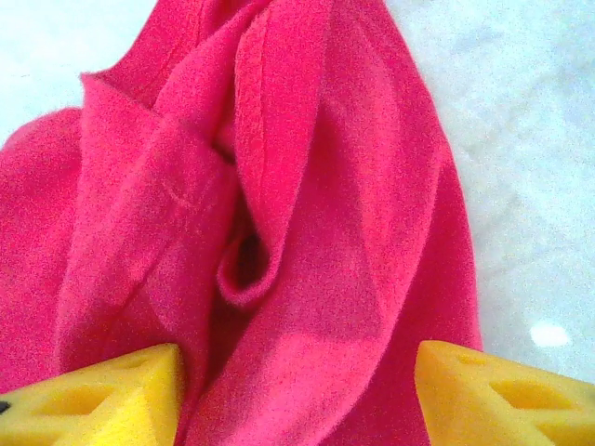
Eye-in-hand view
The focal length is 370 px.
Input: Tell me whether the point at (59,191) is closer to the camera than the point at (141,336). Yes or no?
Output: no
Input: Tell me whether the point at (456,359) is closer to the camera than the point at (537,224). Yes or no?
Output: yes
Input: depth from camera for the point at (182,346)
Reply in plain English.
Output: Looks like 87 millimeters.
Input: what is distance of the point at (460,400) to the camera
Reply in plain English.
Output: I'd say 69 millimeters.
